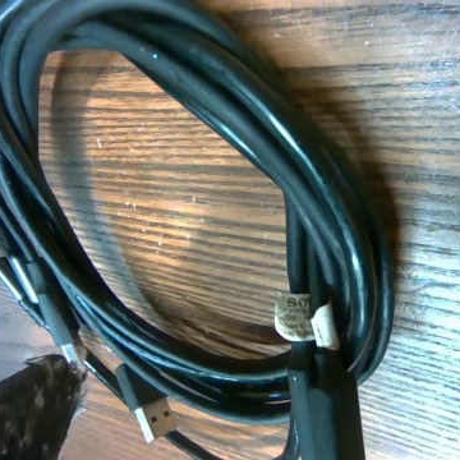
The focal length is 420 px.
- the small plug located at (145, 400) offset from gripper (L/R): 5.4 cm to the left
- planar TCP move to the white tag located at (293, 308): 0.1 cm to the right; 1.3 cm up
- the small plug located at (145, 400) axial distance ahead of gripper: 4.3 cm
- Fingers up or down in cam image for the small plug located at (145, 400): down
